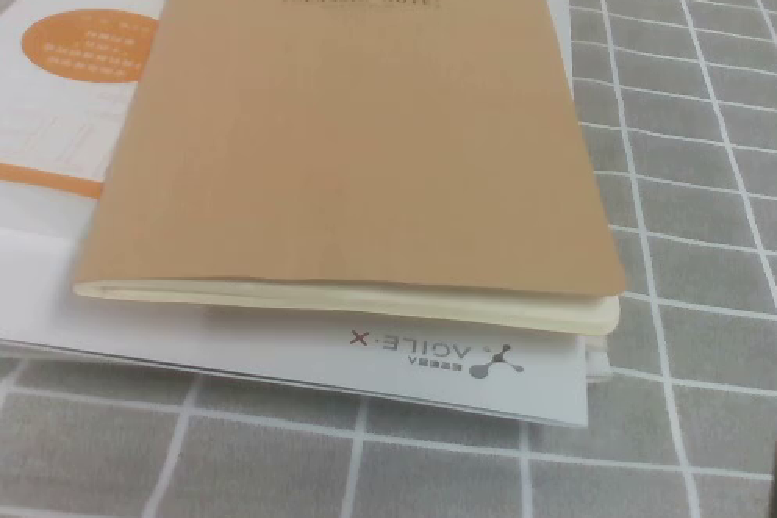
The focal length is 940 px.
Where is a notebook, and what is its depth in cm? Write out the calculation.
Pixel: (352, 127)
Opposite edges: (130, 110), (585, 147)
Span in pixels = sqrt((585 - 130)^2 + (147 - 110)^2) = 457 px
Physical span ≈ 13.8 cm
Depth = focal length * physical span / span in pixels = 940 * 13.8 / 457 = 28.4 cm
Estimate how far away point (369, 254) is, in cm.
24.8
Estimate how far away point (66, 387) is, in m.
0.265
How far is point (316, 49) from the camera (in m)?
0.319
